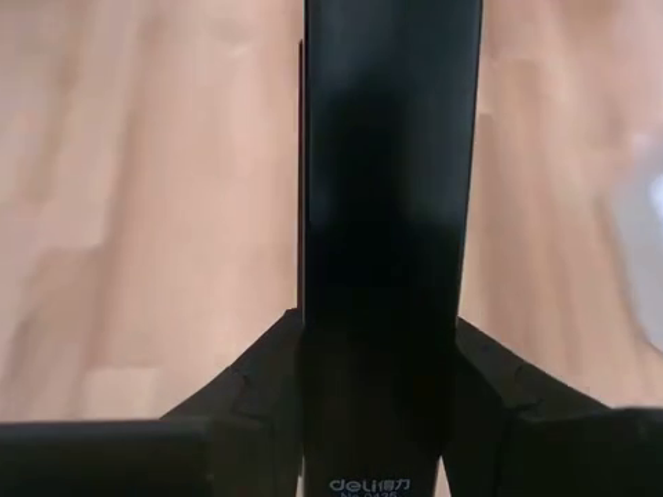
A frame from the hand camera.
Prompt: How far do you reckon the spot at pixel x=111, y=344 is from the spot at pixel x=108, y=439? Answer in millimetres.
Response: 271

Prompt: Give me the range from the camera to the spot at pixel x=108, y=439. Answer in millimetres.
Response: 34

Prompt: closer to camera: the spot at pixel x=111, y=344 or the spot at pixel x=145, y=64?
Response: spot at pixel x=111, y=344

Prompt: Give me the range from the camera to the spot at pixel x=408, y=354. Answer in millimetres.
Response: 80

Prompt: How far away from the viewer does the spot at pixel x=358, y=120 sit? Answer in millimetres.
Response: 71

Prompt: how far away is the spot at pixel x=245, y=385 from the camera in this shot
Answer in millimetres.
Response: 66

Prompt: What's the depth of the spot at pixel x=553, y=224 in this frame? Answer in millimetres.
Response: 307

Prompt: The spot at pixel x=553, y=224 from the spot at pixel x=358, y=120, distance? Answer in millimetres.
Response: 278

